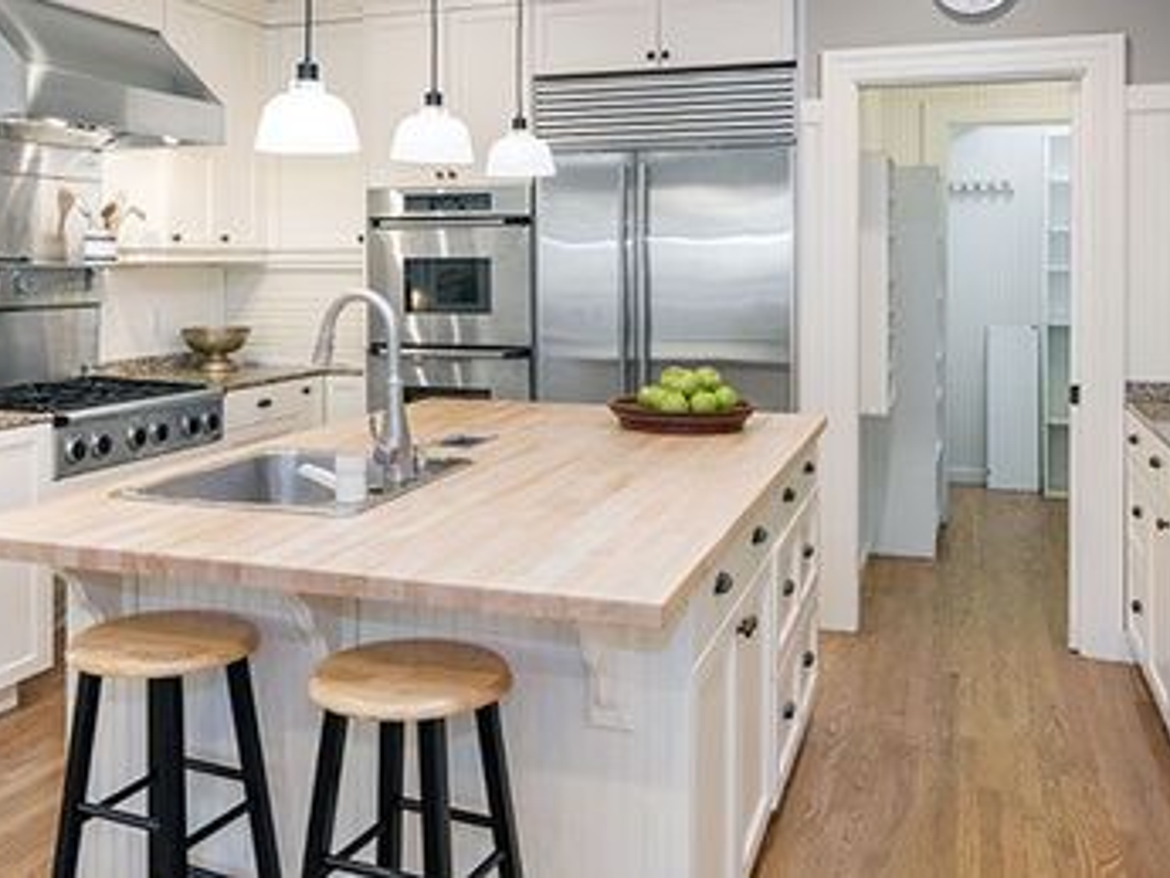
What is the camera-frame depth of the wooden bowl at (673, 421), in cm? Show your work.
Edge pixels: (609, 408), (753, 412)
Physical span across the view ≈ 38.8 cm
Apparent span = sqrt((753 - 609)^2 + (412 - 408)^2) = 144 px
Focal length ≈ 1270 px
Distance = focal length * physical span / apparent span = 1270 * 38.8 / 144 = 342.2 cm
